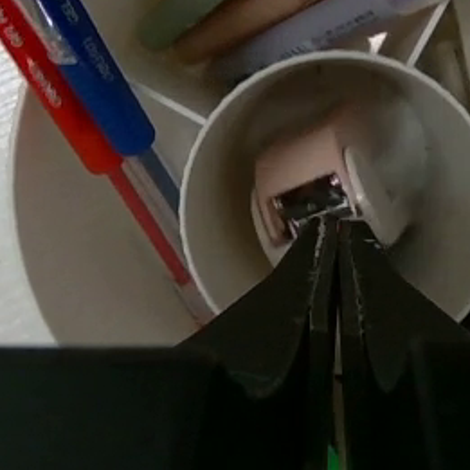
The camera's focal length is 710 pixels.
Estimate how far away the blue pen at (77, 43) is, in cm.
13.7
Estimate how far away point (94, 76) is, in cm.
14.9
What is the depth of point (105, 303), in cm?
17.2
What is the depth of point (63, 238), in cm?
16.5
